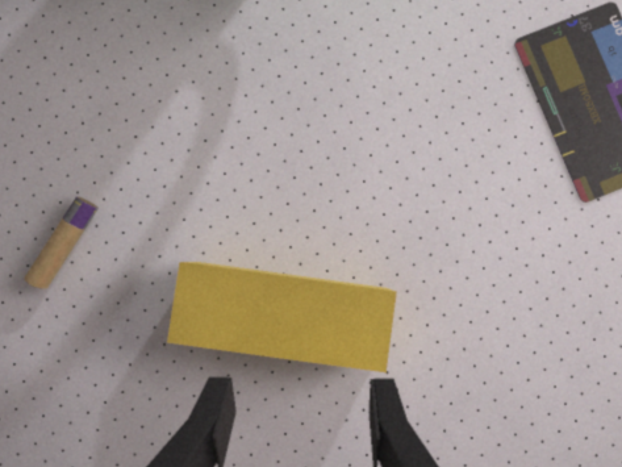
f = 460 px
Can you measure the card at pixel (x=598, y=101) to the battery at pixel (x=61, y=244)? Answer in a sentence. As the crow flies, the card at pixel (x=598, y=101) to the battery at pixel (x=61, y=244) is 26.0 cm.
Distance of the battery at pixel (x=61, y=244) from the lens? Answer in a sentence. Seen from the camera, the battery at pixel (x=61, y=244) lies at a depth of 21.1 cm.
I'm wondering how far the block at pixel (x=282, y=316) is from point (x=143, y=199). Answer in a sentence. The block at pixel (x=282, y=316) lies at a distance from point (x=143, y=199) of about 9.1 cm.
